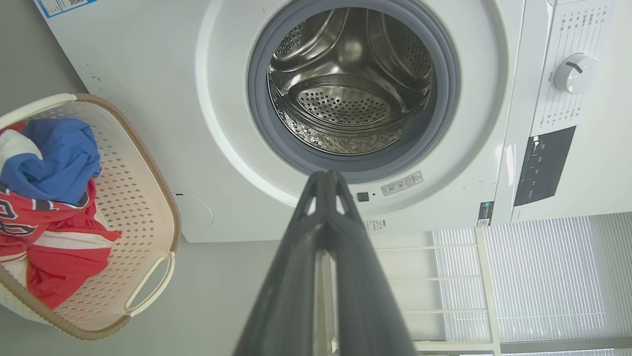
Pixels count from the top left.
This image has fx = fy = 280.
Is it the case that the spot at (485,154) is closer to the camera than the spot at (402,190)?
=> Yes.
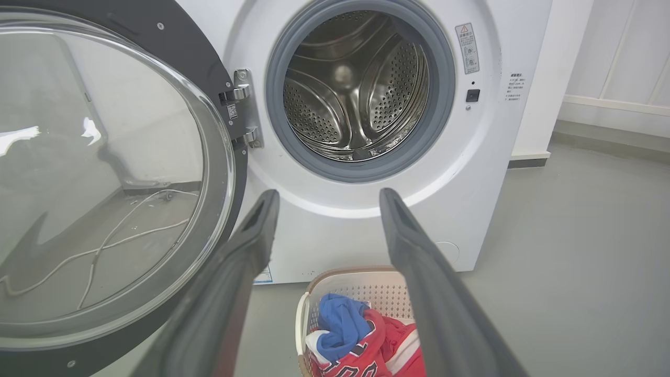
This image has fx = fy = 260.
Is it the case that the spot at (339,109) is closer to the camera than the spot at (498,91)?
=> No.
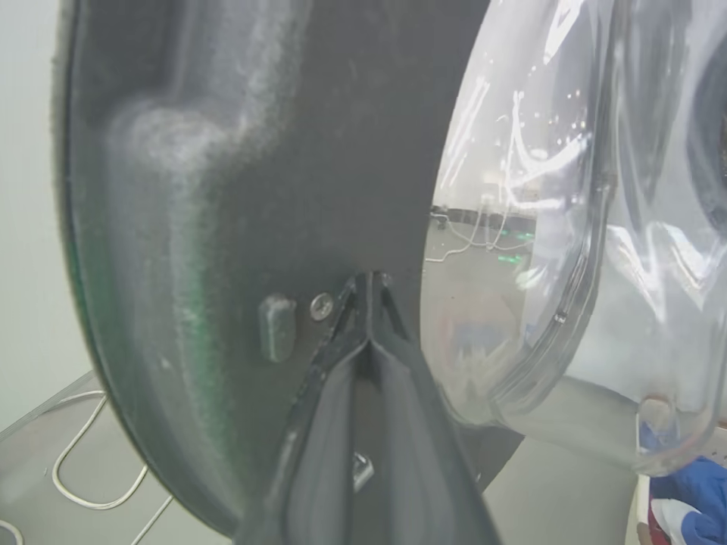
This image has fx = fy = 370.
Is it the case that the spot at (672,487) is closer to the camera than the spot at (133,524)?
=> Yes.
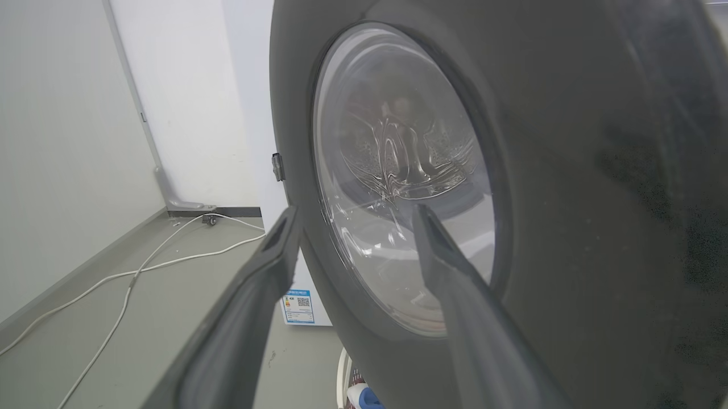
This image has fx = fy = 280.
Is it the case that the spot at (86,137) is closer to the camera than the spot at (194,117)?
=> Yes.
